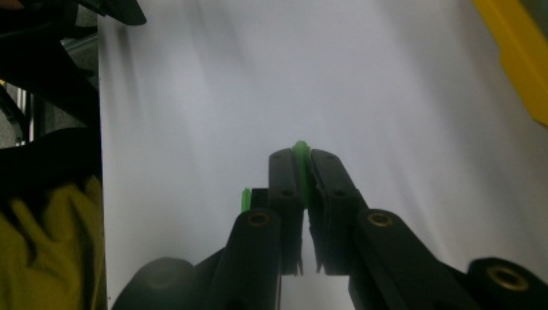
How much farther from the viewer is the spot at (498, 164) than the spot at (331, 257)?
12.3 cm

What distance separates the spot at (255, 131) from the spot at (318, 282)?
12.5 cm

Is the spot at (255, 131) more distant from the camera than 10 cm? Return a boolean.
True

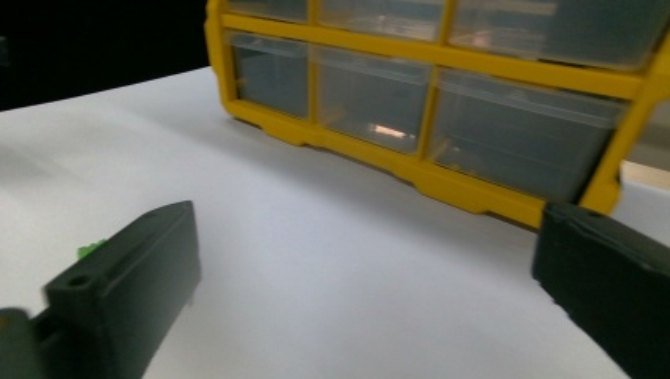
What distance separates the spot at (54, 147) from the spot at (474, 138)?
40.7 cm

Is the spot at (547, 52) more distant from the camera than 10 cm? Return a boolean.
True

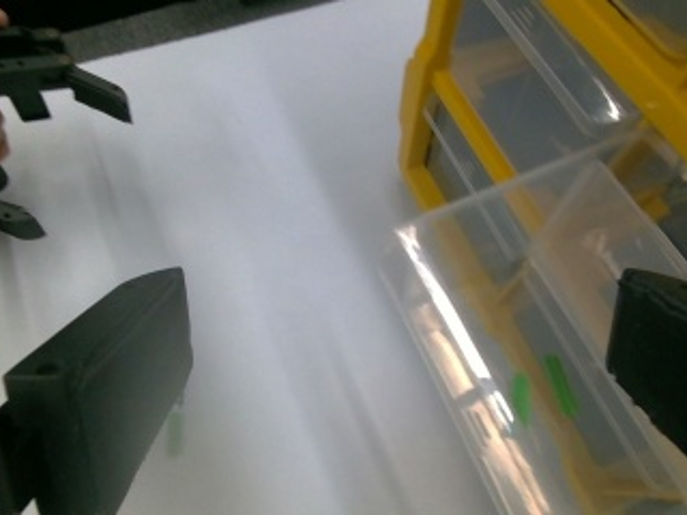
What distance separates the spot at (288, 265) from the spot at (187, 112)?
17.6 cm

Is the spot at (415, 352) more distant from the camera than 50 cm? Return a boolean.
False

